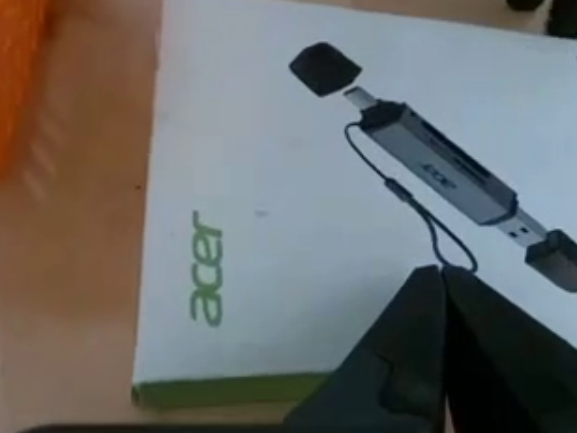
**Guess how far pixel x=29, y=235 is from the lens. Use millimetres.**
Roughly 133 mm from the viewpoint.

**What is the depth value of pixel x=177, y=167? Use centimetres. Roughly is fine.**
Roughly 12 cm from the viewpoint.

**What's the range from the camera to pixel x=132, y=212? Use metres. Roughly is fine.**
Around 0.14 m.

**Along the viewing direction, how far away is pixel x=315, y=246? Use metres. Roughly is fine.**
0.12 m.

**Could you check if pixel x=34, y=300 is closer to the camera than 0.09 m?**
No.

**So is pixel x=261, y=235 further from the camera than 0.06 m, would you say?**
Yes.

